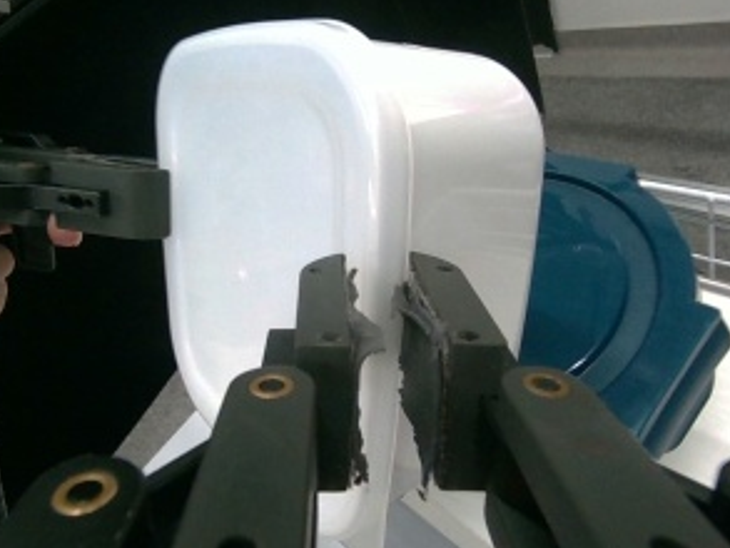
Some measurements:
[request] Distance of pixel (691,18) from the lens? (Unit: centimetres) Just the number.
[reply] 155.9
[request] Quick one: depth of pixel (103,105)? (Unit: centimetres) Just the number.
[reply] 96.3
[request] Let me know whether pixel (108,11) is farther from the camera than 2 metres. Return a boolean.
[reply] false
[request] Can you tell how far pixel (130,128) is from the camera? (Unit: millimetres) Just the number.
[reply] 1017
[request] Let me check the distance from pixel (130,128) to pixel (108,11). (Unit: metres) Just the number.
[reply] 0.208
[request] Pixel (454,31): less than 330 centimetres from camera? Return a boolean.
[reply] true
